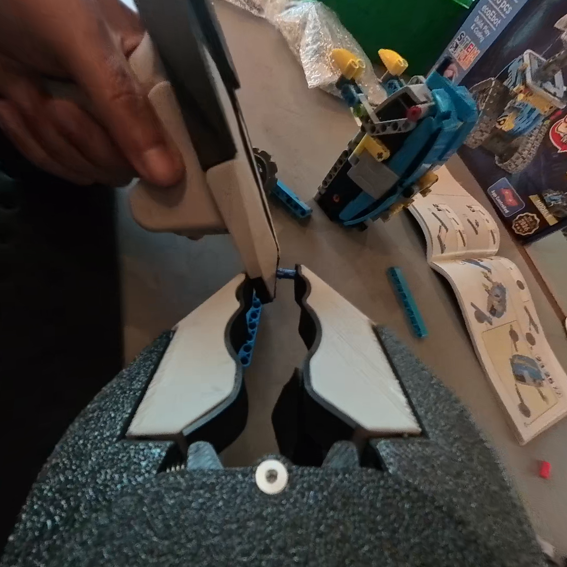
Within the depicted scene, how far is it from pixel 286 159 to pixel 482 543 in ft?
0.984

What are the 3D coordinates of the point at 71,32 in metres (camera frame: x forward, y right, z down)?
(0.101, -0.076, -0.088)

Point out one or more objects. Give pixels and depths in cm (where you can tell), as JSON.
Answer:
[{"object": "pin", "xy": [286, 272], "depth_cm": 14.1}, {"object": "open booklet", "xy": [501, 327], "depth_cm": 29.6}, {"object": "blue holed beam", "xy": [250, 327]}, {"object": "loose beam", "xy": [407, 306], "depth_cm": 26.0}]

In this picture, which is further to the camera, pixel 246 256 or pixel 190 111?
pixel 246 256

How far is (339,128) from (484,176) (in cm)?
25.4

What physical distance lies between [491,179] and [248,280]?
18.71 inches

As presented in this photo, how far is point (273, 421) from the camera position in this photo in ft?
0.551

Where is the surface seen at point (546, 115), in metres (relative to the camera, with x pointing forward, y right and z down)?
(0.370, 0.327, -0.207)

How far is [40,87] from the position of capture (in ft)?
0.408

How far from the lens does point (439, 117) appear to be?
184 millimetres

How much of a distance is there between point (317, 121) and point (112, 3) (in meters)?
0.261

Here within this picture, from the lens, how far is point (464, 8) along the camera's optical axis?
0.443 metres

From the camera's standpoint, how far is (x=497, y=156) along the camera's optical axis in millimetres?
423

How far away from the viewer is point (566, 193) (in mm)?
366

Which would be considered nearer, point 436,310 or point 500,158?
point 436,310

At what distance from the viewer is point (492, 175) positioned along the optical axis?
1.419 feet

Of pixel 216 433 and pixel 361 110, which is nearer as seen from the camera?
pixel 216 433

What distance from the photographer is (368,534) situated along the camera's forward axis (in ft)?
0.138
